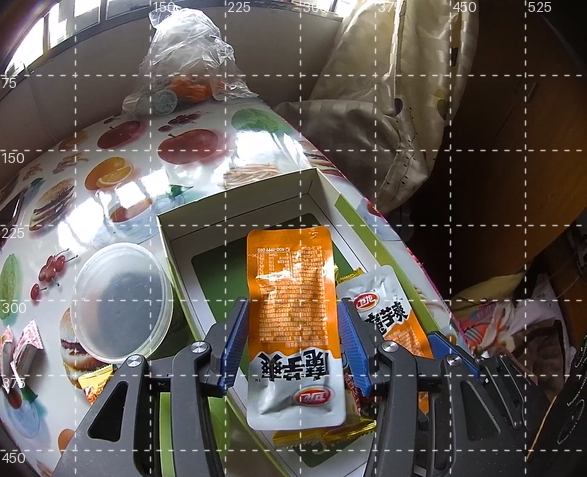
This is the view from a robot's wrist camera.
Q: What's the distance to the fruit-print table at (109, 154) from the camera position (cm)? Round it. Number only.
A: 22
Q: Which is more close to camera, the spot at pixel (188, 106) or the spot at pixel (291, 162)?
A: spot at pixel (291, 162)
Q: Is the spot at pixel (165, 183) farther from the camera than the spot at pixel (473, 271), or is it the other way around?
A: spot at pixel (473, 271)
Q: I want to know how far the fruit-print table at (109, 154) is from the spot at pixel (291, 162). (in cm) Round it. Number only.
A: 26
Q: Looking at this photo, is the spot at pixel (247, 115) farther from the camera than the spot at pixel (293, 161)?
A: yep
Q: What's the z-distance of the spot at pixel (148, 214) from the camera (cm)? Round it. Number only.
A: 19
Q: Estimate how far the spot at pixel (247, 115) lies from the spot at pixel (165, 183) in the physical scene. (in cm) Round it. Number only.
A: 18
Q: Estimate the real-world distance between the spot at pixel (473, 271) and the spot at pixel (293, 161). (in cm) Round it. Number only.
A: 82
